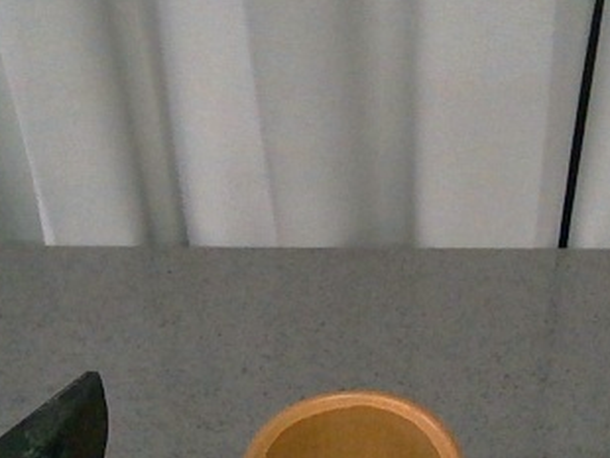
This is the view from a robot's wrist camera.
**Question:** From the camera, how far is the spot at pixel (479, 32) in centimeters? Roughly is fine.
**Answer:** 56 cm from the camera.

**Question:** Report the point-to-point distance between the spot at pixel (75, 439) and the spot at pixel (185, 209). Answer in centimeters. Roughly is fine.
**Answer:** It's about 61 cm.

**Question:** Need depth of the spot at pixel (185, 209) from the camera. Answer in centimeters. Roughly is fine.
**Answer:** Around 70 cm.

